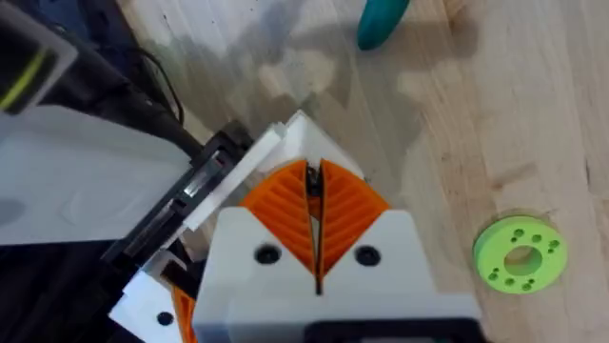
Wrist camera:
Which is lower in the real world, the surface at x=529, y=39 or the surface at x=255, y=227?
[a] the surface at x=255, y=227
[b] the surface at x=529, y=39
[b] the surface at x=529, y=39
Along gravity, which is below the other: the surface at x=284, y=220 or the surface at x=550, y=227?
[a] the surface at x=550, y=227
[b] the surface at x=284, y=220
[a] the surface at x=550, y=227
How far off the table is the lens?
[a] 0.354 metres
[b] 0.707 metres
[a] 0.354 metres
